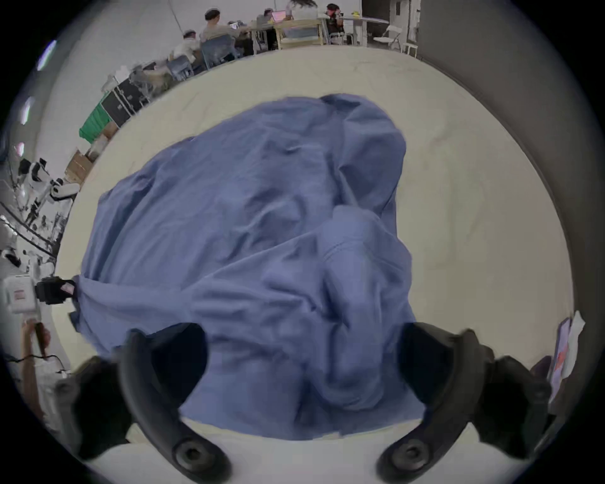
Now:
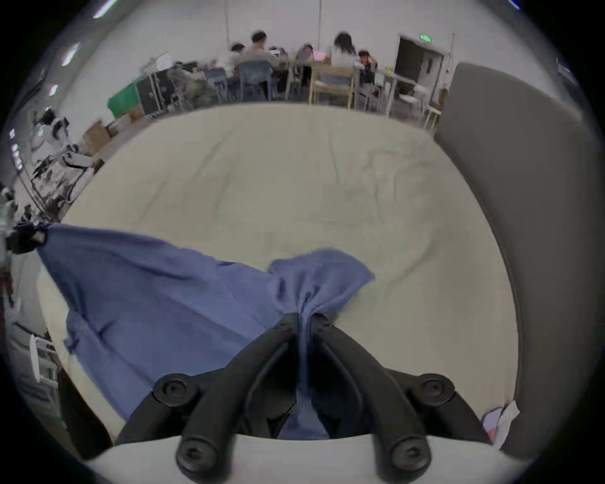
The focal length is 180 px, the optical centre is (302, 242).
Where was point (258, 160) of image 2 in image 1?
[236, 91]
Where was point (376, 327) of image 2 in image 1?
[424, 194]
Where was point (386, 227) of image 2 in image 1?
[393, 106]
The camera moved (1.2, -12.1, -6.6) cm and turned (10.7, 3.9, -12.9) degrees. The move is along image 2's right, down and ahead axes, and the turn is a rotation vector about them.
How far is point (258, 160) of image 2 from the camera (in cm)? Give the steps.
In image 1: (236, 91)
Lens distortion: too large to triangulate
Estimated depth ≈ 46.0 cm
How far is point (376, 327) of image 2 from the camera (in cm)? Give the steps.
In image 1: (424, 194)
Lens distortion: too large to triangulate
Estimated depth ≈ 24.1 cm
